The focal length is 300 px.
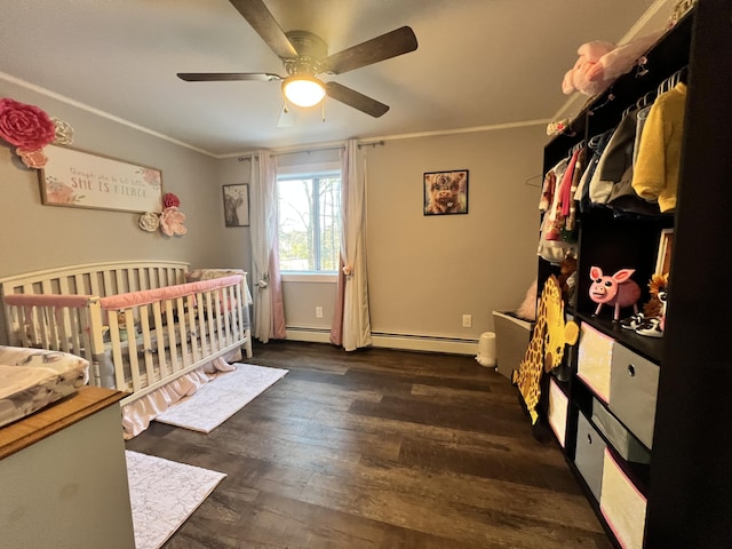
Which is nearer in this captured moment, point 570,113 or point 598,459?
point 598,459

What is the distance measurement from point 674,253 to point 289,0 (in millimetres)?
1665

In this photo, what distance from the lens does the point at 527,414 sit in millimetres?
1951

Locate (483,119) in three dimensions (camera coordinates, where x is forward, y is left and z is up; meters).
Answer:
(2.60, -1.00, 1.33)

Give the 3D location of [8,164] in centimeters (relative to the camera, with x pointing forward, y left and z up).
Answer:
(193, 227, 70)

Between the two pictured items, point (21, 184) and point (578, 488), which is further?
point (21, 184)

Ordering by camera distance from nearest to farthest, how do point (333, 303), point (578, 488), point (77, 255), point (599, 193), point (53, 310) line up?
point (599, 193), point (578, 488), point (53, 310), point (77, 255), point (333, 303)

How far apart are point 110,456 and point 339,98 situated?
1.85m

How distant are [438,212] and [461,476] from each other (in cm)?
218

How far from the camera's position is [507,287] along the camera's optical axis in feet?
9.44

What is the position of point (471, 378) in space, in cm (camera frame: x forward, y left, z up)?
(252, -88, -86)

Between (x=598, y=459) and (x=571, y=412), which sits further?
(x=571, y=412)

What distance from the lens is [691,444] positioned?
838 mm

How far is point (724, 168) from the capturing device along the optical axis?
2.50 ft

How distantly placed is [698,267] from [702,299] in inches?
3.5

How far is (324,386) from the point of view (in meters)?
2.42

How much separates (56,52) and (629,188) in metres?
2.78

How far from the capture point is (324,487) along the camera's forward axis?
4.68 feet

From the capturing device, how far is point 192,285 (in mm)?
2355

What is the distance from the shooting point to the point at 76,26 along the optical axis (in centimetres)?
145

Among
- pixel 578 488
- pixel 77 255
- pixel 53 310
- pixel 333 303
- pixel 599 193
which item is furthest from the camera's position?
pixel 333 303

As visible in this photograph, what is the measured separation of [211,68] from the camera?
1.83m

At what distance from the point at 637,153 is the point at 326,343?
3.02 meters
